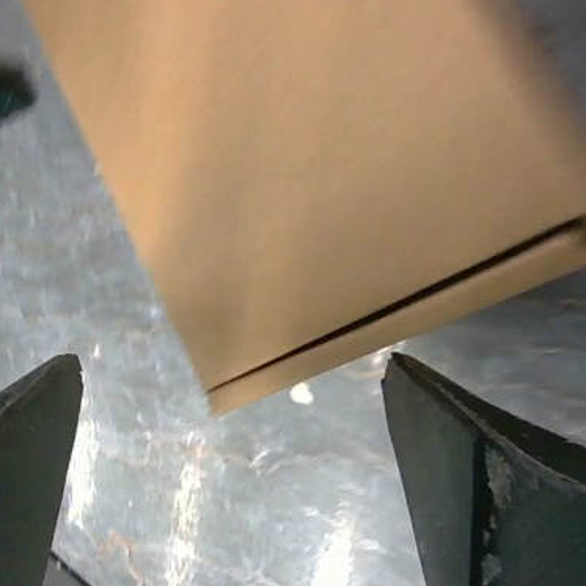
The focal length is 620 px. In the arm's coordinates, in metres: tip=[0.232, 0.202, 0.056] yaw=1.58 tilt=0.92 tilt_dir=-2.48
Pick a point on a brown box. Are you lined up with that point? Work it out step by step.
Brown box: at (344, 156)
Where the gripper would land if lowered straight down: (229, 369)
Gap right in the image ≈ 0.033 m
Gap up in the image ≈ 0.051 m
Image right, in the arm's axes = (cos(yaw), sin(yaw)) = (cos(1.58), sin(1.58)) = (-0.009, 1.000)
Image up, in the arm's axes = (-sin(yaw), cos(yaw)) = (-1.000, -0.009)
Move = gap right * image right + gap up * image up = 0.033 * (-0.009, 1.000) + 0.051 * (-1.000, -0.009) = (-0.051, 0.033) m
Goal = tip + move = (0.232, 0.202) + (-0.051, 0.033) = (0.181, 0.235) m
Distance to move = sqrt((-0.051)^2 + 0.033^2) = 0.061 m
Lined up (within 0.02 m)? 0.061 >= 0.02, so no
